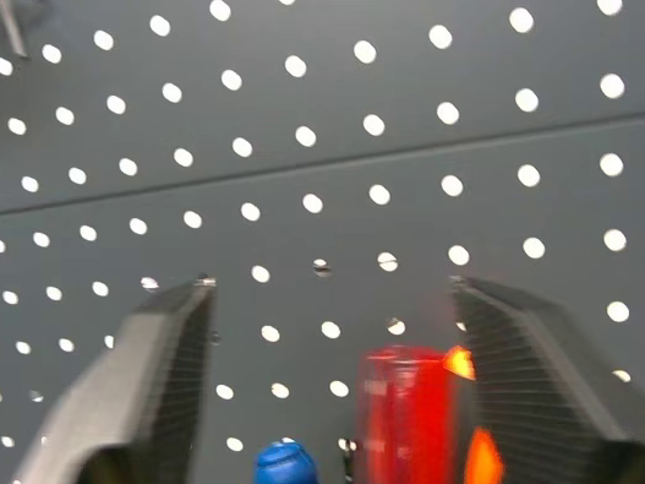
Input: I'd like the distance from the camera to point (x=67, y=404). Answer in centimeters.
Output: 6.3 cm
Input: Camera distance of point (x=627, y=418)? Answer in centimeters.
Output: 6.2 cm
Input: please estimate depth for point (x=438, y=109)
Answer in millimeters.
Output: 165 mm
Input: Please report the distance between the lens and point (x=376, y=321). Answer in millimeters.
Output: 180 mm
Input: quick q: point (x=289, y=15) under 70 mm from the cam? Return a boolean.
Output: false
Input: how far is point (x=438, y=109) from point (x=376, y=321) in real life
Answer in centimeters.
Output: 7.8 cm
